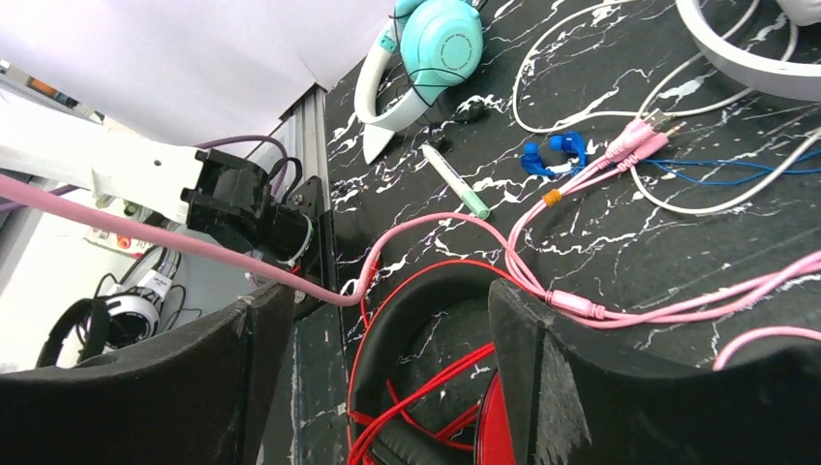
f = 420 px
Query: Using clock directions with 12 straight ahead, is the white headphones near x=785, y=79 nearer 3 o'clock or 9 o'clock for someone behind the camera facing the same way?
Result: 3 o'clock
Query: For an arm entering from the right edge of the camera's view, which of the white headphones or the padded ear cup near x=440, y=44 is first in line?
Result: the white headphones
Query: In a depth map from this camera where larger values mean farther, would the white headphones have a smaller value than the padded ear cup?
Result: yes
